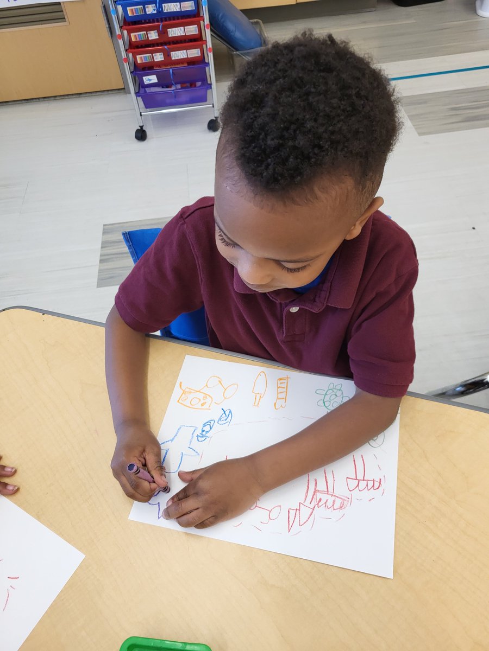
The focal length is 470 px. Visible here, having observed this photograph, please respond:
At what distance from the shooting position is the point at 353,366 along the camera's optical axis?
0.64m

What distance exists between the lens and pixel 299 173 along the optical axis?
391 mm

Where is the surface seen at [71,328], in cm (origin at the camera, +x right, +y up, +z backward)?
(-27, 0, -73)

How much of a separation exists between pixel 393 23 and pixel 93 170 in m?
1.89

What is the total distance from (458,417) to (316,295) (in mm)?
238

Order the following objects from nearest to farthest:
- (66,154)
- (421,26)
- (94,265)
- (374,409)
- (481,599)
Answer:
(481,599) < (374,409) < (94,265) < (66,154) < (421,26)

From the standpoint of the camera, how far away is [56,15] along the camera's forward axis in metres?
2.13

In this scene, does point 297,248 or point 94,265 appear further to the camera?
point 94,265

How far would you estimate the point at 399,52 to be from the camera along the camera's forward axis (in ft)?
7.92

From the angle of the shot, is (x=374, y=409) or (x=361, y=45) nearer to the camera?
(x=374, y=409)

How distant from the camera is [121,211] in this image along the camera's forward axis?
182 centimetres

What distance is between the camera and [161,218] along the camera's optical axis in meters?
1.77

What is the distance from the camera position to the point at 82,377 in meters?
0.69

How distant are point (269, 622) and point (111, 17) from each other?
2.47 m

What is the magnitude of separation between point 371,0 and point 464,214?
1.83 meters

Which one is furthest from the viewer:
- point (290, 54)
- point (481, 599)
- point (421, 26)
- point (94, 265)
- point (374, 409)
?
point (421, 26)

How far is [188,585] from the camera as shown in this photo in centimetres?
51

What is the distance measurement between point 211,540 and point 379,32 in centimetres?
284

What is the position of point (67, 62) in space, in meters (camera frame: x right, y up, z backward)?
(-0.85, 1.27, -2.28)

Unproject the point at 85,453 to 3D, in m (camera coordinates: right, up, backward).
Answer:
(-0.21, -0.17, -0.62)

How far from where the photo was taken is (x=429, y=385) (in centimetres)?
129

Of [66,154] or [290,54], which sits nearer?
[290,54]

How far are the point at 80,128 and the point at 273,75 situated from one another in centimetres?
212
